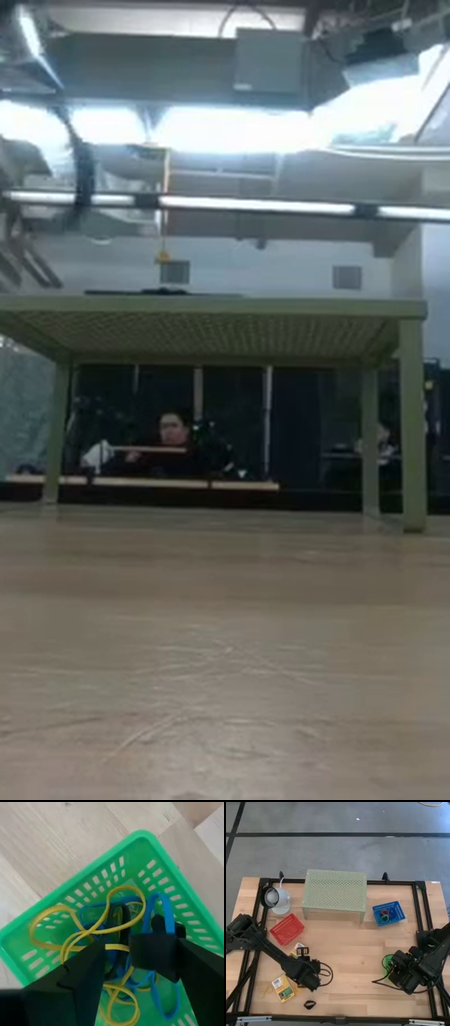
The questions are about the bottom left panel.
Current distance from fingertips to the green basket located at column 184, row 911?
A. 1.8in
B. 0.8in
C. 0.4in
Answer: A
